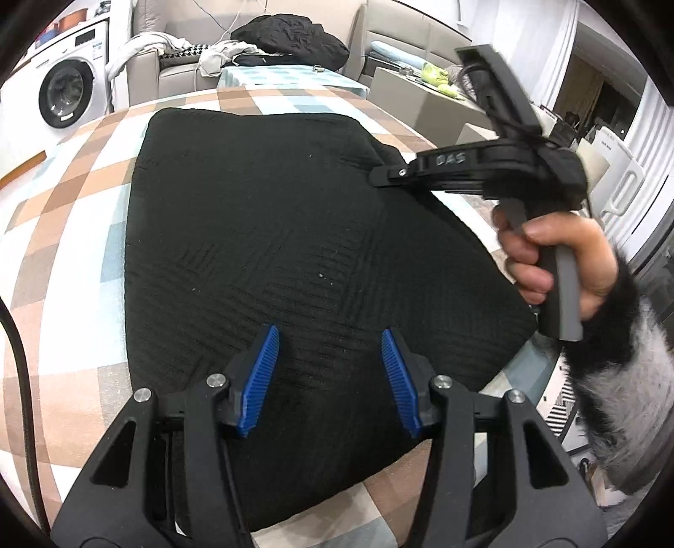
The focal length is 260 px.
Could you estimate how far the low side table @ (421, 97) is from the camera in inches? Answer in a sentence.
The distance between the camera and the low side table @ (421, 97) comes out to 26.3 inches.
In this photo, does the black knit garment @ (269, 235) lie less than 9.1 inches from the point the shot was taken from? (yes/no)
Yes
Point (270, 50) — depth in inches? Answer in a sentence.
Relative to the camera, point (270, 50) sits at a depth of 44.1 inches.
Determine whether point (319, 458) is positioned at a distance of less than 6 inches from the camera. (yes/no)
Yes
